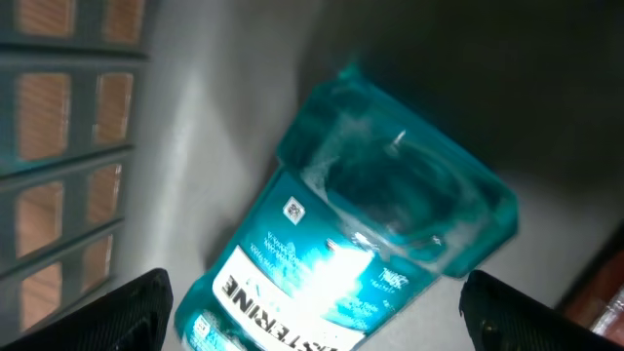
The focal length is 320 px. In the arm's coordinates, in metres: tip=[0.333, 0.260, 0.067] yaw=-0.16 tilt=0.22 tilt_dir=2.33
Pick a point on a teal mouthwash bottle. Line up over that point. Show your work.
Teal mouthwash bottle: pixel (370, 263)
Where the gripper would land: (318, 261)
Error right in the picture ≈ 0.017 m
Error up in the picture ≈ 0.001 m
Picture right, in the arm's axes = (cos(yaw), sin(yaw)) = (cos(-0.16), sin(-0.16)) = (0.987, -0.159)
Picture up, in the arm's axes = (-sin(yaw), cos(yaw)) = (0.159, 0.987)
Move = error right · picture right + error up · picture up = 0.017 · (0.987, -0.159) + 0.001 · (0.159, 0.987) = (0.017, -0.002) m
New position = tip + move = (0.333, 0.260) + (0.017, -0.002) = (0.350, 0.258) m
Distance to move = √(0.017² + (-0.002)²) = 0.017 m
Already lined up (within 0.02 m)? 0.017 < 0.02, so yes
